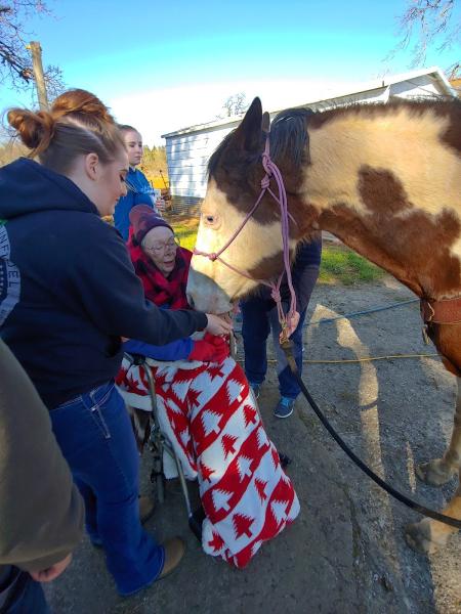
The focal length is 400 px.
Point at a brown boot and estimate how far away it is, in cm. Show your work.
Location: (172, 556)
Edges: (161, 579), (179, 537)
Apparent size = √((179 - 161)² + (579 - 537)²) = 46 px
Physical size ≈ 17.6 cm
Depth = focal length × physical size / apparent size = 400 × 17.6 / 46 = 153.0 cm
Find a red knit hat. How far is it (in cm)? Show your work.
Location: (144, 221)
Edges: (130, 221), (165, 221)
Apparent size = 165 - 130 = 35 px
Physical size ≈ 15.1 cm
Depth = focal length × physical size / apparent size = 400 × 15.1 / 35 = 172.6 cm
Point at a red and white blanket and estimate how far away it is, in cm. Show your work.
Location: (219, 451)
Edges: (172, 363), (266, 539)
Apparent size = √((266 - 172)² + (539 - 363)²) = 200 px
Physical size ≈ 76.5 cm
Depth = focal length × physical size / apparent size = 400 × 76.5 / 200 = 153.0 cm
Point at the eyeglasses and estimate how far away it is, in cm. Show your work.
Location: (163, 246)
Edges: (145, 250), (179, 243)
Apparent size = √((179 - 145)² + (250 - 243)²) = 35 px
Physical size ≈ 14.6 cm
Depth = focal length × physical size / apparent size = 400 × 14.6 / 35 = 166.9 cm
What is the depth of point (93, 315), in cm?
104.5
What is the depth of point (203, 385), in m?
1.554
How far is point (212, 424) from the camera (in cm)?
152.2
